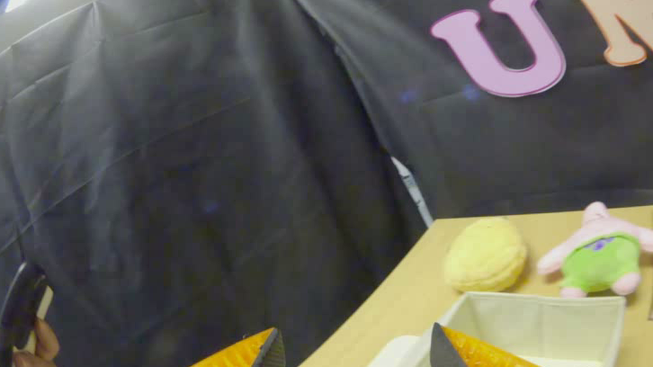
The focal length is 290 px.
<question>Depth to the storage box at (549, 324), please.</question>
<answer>Maybe 225 mm.</answer>
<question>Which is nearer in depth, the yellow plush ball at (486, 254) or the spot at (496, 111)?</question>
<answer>The yellow plush ball at (486, 254) is in front.</answer>
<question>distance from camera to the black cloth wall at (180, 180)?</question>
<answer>662 mm.</answer>
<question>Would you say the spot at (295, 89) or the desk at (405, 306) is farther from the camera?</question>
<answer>It's the spot at (295, 89).</answer>
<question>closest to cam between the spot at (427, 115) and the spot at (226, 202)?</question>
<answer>the spot at (226, 202)</answer>
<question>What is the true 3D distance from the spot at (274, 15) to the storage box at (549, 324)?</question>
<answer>Somewhere around 1205 mm.</answer>
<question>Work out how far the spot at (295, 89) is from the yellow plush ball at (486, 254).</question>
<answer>roughly 745 mm</answer>
